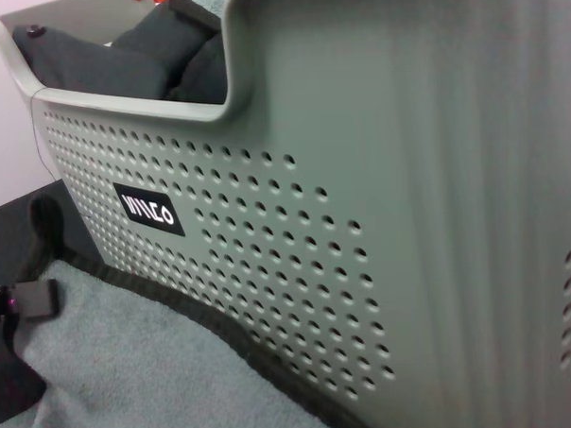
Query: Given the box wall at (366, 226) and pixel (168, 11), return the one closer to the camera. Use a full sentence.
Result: Between the box wall at (366, 226) and pixel (168, 11), the one more in the foreground is the box wall at (366, 226).
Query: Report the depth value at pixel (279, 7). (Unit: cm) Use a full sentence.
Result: The camera is separated from pixel (279, 7) by 14.2 centimeters.
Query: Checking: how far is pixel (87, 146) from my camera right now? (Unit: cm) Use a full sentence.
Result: The estimated depth of pixel (87, 146) from the camera is 29.2 centimeters.
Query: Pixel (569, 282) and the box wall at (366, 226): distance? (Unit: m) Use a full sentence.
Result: Pixel (569, 282) and the box wall at (366, 226) are 0.063 meters apart.
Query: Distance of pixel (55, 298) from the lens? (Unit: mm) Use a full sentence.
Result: The z-distance from the camera to pixel (55, 298) is 325 millimeters.
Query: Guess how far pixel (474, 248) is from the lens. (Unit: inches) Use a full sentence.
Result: Pixel (474, 248) appears at a camera distance of 6.0 inches.
